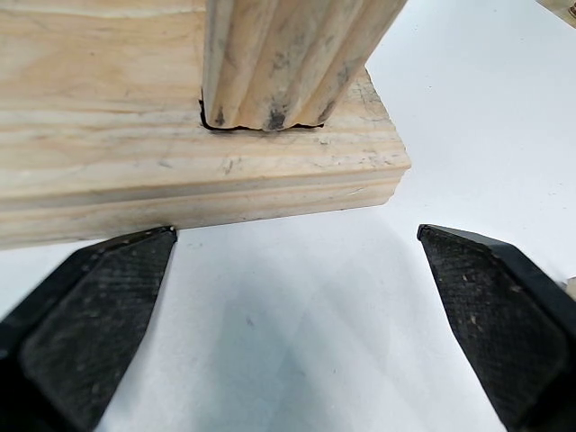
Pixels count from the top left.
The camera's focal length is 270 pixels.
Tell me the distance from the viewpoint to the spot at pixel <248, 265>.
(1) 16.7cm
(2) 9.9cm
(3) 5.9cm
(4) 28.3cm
(2)
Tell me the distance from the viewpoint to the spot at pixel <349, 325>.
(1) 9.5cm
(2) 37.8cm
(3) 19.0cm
(1)
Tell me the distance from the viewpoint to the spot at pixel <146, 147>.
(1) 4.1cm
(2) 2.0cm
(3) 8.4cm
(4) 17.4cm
(3)
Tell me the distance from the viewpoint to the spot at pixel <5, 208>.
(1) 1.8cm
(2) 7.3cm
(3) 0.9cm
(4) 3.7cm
(2)
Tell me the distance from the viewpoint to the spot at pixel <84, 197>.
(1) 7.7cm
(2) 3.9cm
(1)
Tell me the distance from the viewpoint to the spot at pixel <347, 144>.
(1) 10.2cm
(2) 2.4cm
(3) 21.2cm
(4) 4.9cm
(1)
